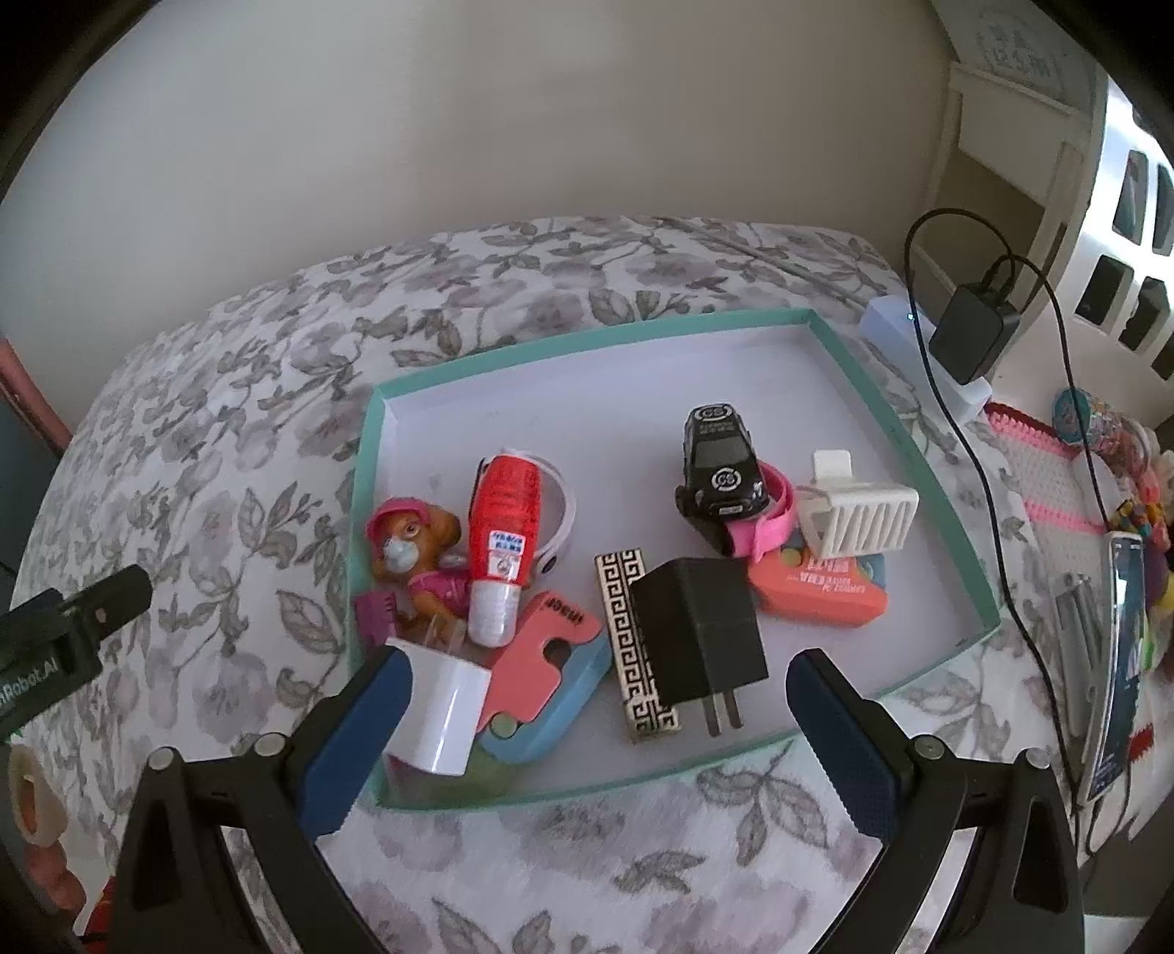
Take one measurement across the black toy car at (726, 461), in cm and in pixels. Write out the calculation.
True span ≈ 3.1 cm
Endpoints: (683, 476), (755, 452)
Span in pixels = √((755 - 683)² + (476 - 452)²) = 76 px
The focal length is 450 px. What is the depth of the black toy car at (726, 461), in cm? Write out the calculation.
Distance from the camera = focal length · true span / span in pixels = 450 · 3.1 / 76 = 18.4 cm
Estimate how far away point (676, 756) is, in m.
0.163
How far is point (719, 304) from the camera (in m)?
0.290
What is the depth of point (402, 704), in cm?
9.7
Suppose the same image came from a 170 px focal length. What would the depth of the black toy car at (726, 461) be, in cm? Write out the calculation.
Distance from the camera = focal length · true span / span in pixels = 170 · 3.1 / 76 = 6.9 cm
